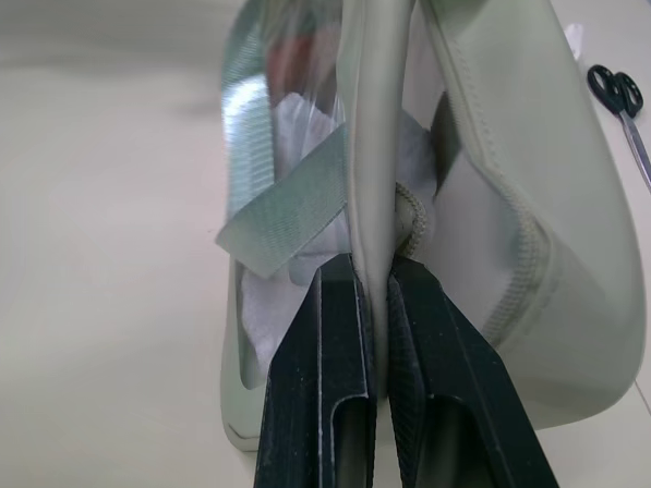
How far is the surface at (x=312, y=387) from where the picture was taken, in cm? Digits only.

6.1

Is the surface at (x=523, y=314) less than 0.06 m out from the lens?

No.

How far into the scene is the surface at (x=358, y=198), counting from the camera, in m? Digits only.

0.080

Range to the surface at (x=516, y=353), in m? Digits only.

0.083

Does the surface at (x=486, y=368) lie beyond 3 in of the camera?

No.

